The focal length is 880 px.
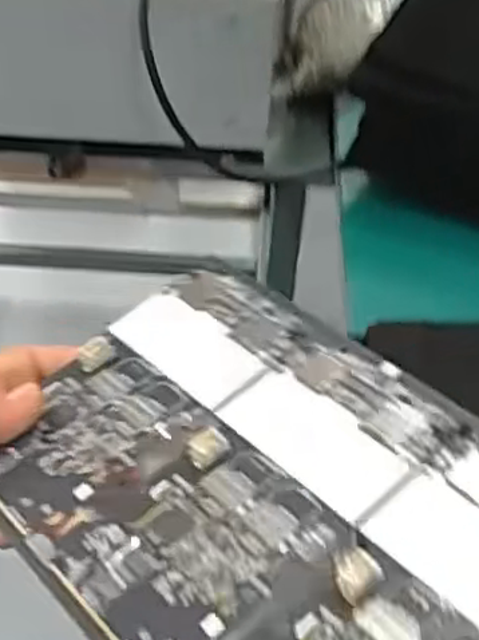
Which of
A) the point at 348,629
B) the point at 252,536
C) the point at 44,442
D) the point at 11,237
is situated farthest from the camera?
the point at 11,237

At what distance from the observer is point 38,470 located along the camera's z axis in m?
0.311

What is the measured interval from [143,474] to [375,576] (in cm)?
8.8

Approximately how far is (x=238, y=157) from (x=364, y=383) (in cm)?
41.4

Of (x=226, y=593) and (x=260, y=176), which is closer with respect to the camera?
(x=226, y=593)

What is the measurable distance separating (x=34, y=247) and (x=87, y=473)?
122.8 centimetres

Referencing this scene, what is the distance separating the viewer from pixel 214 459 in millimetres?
299

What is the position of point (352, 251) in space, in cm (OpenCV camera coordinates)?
(8.4, -5.1, 65.5)

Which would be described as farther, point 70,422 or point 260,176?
point 260,176

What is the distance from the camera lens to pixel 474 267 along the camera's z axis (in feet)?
2.050

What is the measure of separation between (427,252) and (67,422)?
380 millimetres

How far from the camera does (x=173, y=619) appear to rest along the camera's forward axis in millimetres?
262

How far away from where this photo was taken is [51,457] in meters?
0.314

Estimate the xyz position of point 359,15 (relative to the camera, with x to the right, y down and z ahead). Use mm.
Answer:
(103, -263, 766)

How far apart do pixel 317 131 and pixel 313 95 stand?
0.098ft

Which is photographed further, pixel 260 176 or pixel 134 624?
pixel 260 176

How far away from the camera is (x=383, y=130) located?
626mm

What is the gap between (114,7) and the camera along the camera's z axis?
0.602 m

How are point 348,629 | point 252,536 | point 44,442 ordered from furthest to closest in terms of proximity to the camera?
point 44,442 > point 252,536 > point 348,629

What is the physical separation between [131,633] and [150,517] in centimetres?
4.1

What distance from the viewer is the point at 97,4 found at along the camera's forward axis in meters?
0.602

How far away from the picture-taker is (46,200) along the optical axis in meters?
1.399

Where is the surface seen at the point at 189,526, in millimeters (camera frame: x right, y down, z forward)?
(-16, 68, 284)
